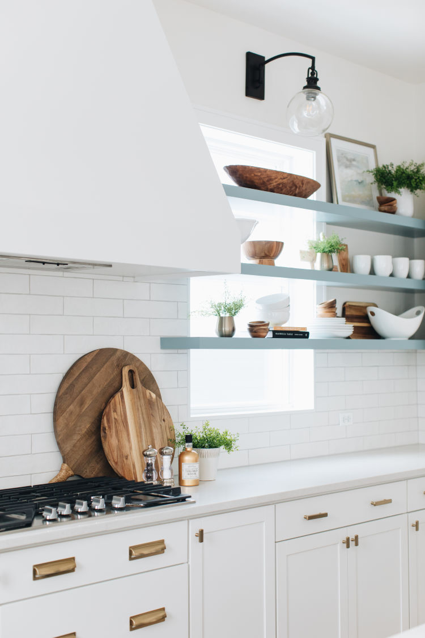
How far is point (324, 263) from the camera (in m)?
3.246
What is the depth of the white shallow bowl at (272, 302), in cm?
310.4
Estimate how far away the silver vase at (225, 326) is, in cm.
291.8
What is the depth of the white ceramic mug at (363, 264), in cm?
346.9
